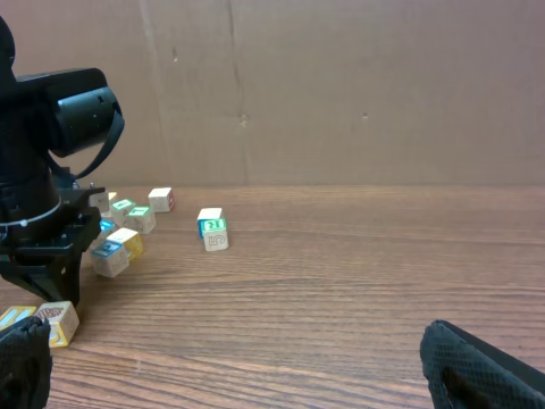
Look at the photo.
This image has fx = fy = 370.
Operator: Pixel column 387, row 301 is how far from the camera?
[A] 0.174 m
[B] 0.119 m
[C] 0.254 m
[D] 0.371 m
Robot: [D] 0.371 m
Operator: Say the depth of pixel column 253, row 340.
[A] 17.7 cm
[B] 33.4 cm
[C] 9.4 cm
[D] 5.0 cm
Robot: [B] 33.4 cm
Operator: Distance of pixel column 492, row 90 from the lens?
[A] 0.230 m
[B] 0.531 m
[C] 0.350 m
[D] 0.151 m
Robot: [B] 0.531 m
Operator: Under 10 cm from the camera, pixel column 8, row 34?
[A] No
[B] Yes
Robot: [A] No
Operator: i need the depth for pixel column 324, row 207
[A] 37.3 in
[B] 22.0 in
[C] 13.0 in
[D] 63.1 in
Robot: [B] 22.0 in
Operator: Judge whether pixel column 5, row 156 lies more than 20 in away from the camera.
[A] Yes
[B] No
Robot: [B] No
